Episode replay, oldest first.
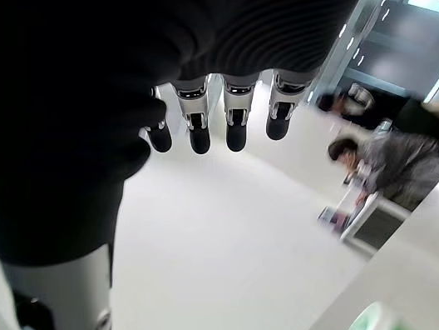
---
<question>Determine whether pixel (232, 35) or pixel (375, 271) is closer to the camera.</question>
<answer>pixel (232, 35)</answer>
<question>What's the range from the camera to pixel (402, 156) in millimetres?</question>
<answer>about 1706 mm</answer>
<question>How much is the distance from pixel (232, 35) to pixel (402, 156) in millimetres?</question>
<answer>about 2002 mm</answer>
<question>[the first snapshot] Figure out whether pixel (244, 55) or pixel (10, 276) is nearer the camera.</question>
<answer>pixel (10, 276)</answer>
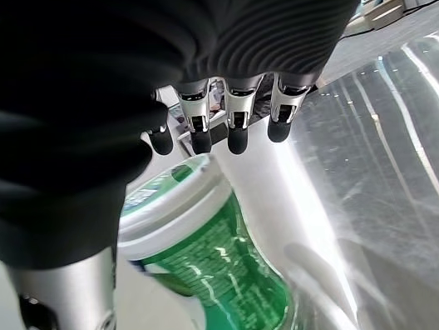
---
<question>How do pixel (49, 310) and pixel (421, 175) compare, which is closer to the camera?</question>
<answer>pixel (49, 310)</answer>
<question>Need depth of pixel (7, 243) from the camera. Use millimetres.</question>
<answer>about 57 mm</answer>
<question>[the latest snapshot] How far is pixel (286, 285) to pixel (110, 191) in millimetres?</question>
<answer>about 115 mm</answer>
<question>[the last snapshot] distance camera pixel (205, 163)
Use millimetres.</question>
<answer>about 117 mm</answer>
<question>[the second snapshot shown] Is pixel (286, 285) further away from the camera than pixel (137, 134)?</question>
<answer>yes</answer>
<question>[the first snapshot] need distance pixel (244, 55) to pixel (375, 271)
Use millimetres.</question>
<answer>about 539 mm</answer>
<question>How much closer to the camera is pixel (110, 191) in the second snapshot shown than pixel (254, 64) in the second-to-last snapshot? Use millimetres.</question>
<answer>26 mm</answer>
